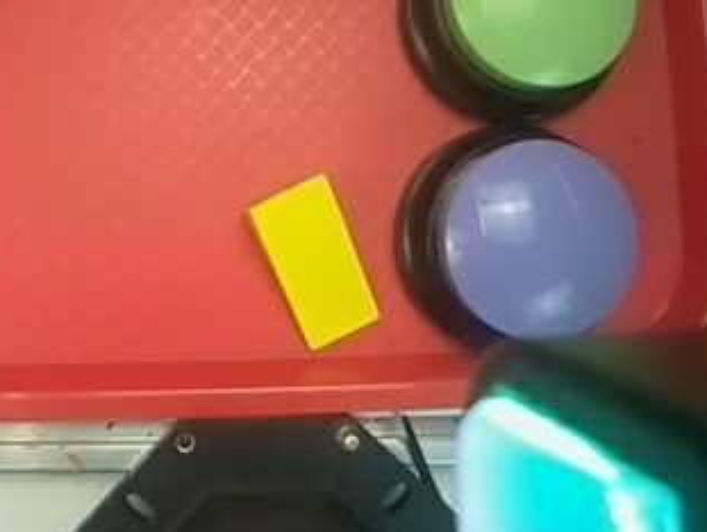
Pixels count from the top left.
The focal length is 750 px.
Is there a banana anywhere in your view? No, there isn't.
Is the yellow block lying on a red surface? Yes, it is.
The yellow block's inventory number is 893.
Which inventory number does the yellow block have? It's number 893.
Less than 10 centimetres from the camera: is that where the red tray located at (189, 383) is? Write 1 for yes and 0 for no. 0
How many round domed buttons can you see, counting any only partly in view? I can see two round domed buttons.
In this photo, does pixel (364, 60) lie less than 40 centimetres from the point the shot was taken from? Write 1 for yes and 0 for no. 1
